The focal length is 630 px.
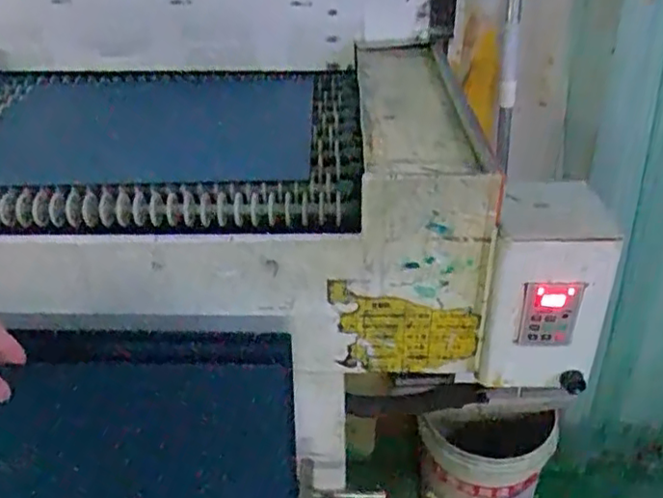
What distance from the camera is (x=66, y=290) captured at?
28.48 inches

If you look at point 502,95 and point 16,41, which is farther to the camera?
point 16,41

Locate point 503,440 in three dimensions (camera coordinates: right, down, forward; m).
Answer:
(0.363, 0.403, 1.337)

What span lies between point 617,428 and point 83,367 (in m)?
1.186

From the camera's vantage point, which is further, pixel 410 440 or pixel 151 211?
pixel 410 440

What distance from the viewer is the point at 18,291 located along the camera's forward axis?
736 millimetres

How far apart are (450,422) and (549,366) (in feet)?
2.327

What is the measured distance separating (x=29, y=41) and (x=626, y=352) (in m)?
1.336

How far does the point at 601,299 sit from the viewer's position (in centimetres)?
65.2

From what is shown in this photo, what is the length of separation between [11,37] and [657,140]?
1.205 metres

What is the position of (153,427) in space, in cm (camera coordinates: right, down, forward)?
(-17.0, 17.0, 60.8)

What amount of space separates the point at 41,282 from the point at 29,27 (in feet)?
2.338

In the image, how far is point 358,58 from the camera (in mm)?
1055

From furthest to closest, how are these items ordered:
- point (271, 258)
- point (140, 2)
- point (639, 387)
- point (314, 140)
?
1. point (639, 387)
2. point (140, 2)
3. point (314, 140)
4. point (271, 258)

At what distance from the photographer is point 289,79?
1.097 m

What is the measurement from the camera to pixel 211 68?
1210 millimetres

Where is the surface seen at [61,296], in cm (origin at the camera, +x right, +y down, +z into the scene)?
(-31.1, 5.5, 72.8)

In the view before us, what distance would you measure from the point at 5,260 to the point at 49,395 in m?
0.204

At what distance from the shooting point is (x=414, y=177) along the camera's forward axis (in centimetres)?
63.1

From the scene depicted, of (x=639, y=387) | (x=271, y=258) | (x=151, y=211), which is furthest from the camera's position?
(x=639, y=387)

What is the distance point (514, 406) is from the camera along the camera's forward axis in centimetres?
125.5

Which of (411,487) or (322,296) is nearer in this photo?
(322,296)

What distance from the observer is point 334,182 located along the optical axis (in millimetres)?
770
